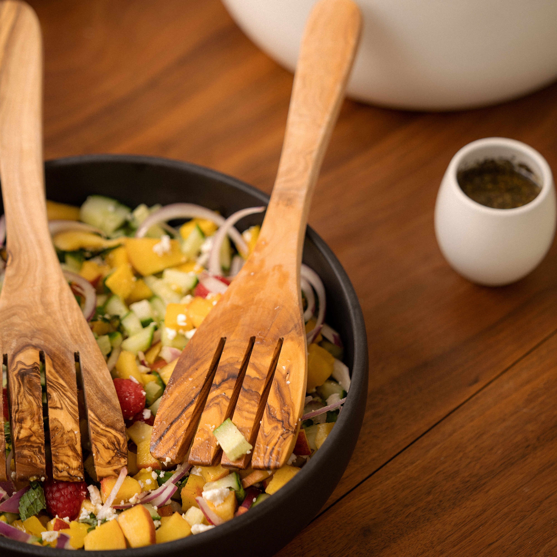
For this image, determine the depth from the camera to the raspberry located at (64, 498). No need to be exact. Around 41 centimeters.
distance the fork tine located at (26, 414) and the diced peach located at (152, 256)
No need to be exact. Around 12 centimeters.
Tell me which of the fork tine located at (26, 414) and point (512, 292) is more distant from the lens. Point (512, 292).
